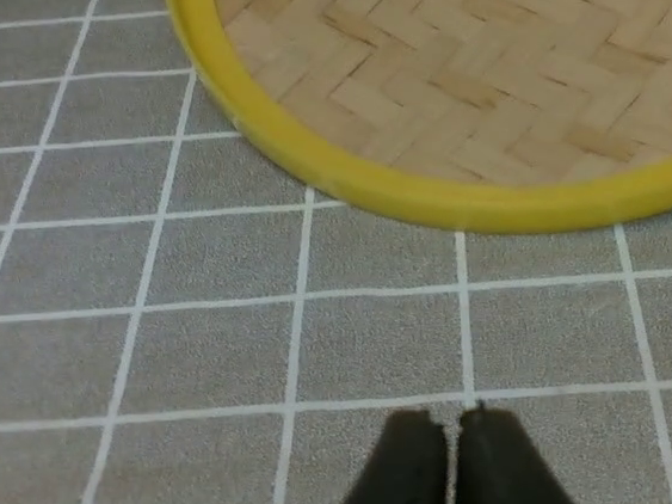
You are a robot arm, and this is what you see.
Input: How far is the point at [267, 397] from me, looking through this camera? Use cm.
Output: 29.0 cm
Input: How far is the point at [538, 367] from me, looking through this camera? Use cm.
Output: 28.0 cm
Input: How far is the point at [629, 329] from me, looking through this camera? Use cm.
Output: 28.4 cm
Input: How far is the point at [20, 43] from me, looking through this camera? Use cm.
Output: 42.4 cm
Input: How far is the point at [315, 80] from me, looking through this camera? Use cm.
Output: 35.7 cm
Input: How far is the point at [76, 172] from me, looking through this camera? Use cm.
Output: 36.7 cm
